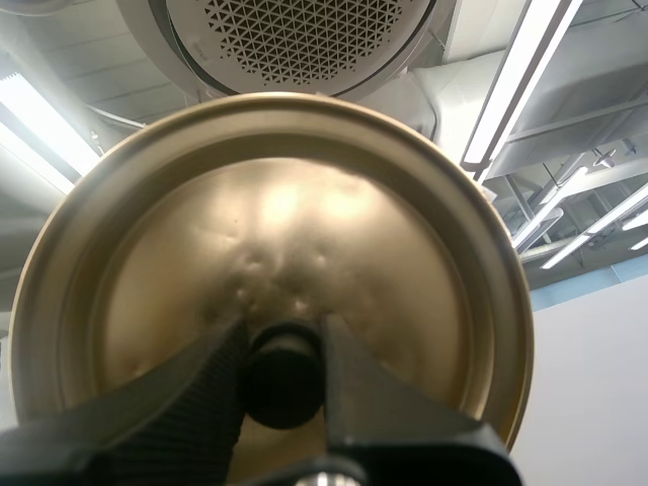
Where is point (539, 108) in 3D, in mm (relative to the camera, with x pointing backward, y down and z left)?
(-2303, -787, -1226)

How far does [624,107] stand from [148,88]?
10.045 feet

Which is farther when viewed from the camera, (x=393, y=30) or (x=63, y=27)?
(x=63, y=27)

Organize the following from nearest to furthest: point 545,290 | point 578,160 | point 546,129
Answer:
point 546,129
point 578,160
point 545,290

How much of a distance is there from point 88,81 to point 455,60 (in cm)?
209.2

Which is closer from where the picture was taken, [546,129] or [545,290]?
[546,129]

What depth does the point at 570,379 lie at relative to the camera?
548 millimetres

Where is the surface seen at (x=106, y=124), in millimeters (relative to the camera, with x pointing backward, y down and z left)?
(-2408, -729, 1384)

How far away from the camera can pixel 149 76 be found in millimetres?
2279

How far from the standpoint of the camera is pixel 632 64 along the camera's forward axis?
2195mm

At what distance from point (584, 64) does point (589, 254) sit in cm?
403.5

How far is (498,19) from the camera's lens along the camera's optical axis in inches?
82.38

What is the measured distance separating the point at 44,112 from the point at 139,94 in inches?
41.12

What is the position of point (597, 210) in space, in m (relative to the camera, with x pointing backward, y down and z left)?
(-4.929, -0.404, -3.369)

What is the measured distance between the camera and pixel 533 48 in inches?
60.44

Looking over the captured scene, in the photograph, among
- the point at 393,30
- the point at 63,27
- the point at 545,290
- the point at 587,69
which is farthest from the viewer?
the point at 545,290

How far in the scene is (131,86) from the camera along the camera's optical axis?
7.559 ft

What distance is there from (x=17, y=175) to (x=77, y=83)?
0.612 meters

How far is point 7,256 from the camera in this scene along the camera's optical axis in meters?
2.512

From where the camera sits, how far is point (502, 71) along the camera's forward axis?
5.483 feet

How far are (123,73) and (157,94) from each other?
22.7 cm

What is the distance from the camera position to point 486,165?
2.355 meters

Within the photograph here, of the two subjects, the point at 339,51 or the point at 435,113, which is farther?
the point at 435,113
